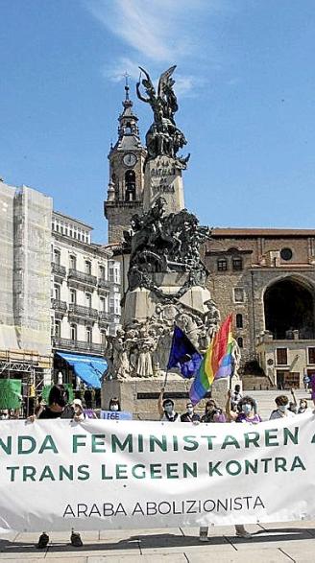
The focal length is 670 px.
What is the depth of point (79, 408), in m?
7.875
